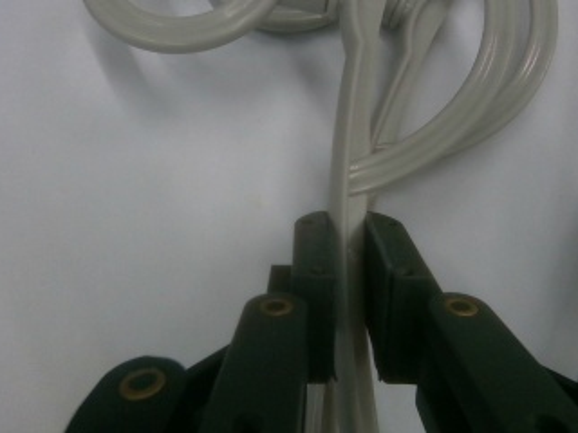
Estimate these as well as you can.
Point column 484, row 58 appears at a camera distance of 12.0 centimeters.
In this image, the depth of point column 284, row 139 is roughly 13.6 centimeters.
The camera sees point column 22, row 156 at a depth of 13.3 centimeters.
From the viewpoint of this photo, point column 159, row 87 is 13.9 centimeters away.
